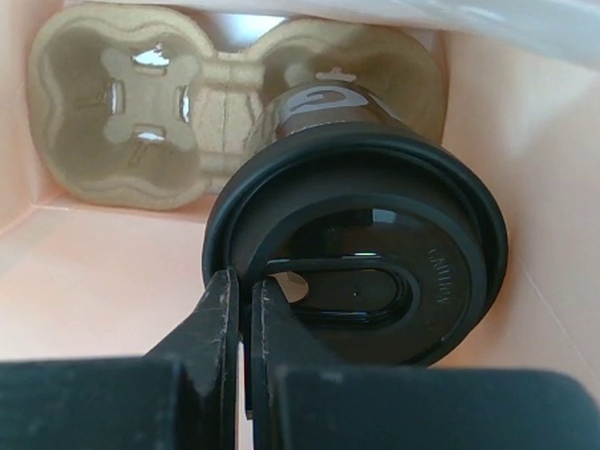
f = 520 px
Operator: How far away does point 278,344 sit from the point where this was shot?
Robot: 9.0 centimetres
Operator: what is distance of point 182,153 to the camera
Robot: 28.3 centimetres
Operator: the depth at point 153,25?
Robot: 25.2 centimetres
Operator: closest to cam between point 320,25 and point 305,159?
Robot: point 305,159
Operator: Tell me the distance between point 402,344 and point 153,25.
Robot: 19.5 centimetres
